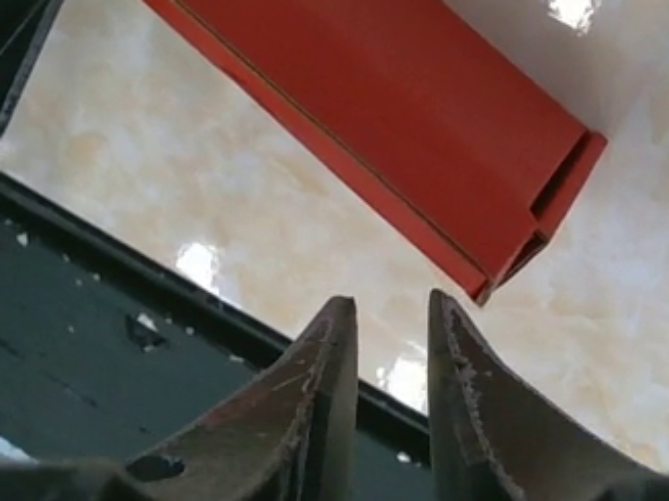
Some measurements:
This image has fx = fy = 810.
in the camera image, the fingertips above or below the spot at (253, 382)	above
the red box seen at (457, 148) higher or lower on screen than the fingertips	higher
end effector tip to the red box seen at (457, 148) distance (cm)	4.0
